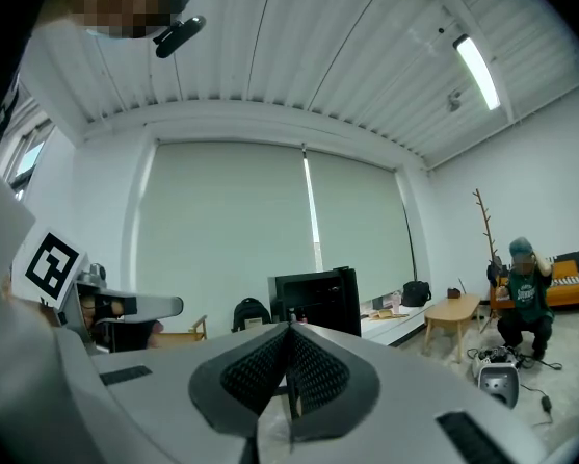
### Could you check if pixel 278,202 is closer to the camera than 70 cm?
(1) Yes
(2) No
(2)

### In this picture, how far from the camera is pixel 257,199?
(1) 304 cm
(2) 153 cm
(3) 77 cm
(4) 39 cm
(2)

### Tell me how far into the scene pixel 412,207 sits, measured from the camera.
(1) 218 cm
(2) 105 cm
(1)

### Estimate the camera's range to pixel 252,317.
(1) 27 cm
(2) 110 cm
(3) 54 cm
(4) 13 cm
(2)

